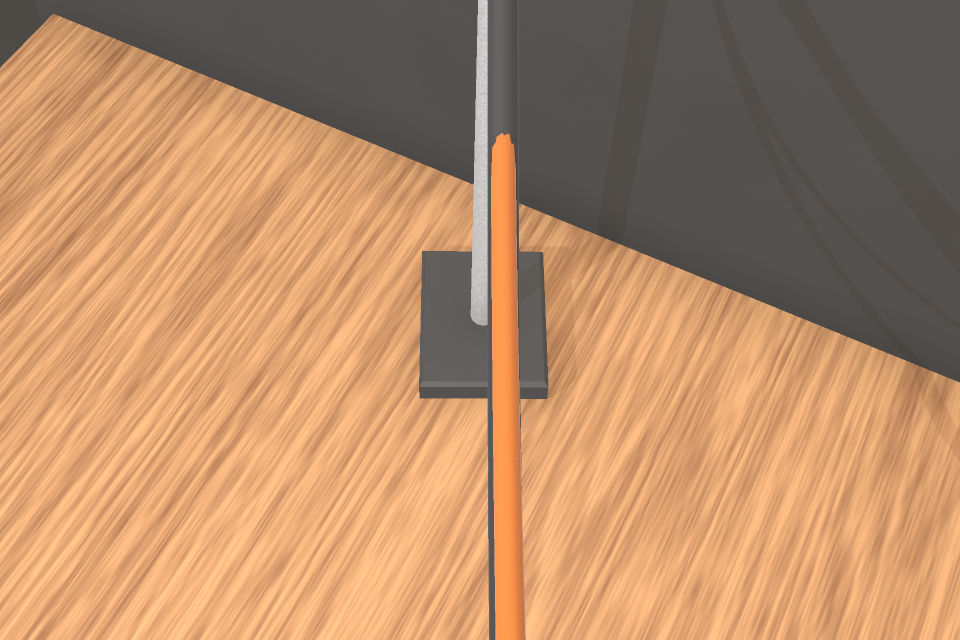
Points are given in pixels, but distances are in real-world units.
Q1. need distance pixel 331,307 to pixel 470,540
A1. 14.3 centimetres.

Q2. Estimate how far from the lens pixel 438,349 is.
A2. 61.1 centimetres.

Q3. Find the depth of pixel 425,315.
A3. 62.1 centimetres.

Q4. How far does the camera sit from pixel 470,540?
A4. 57.4 centimetres.

Q5. Estimate how far from the lens pixel 93,416 is.
A5. 60.5 centimetres.

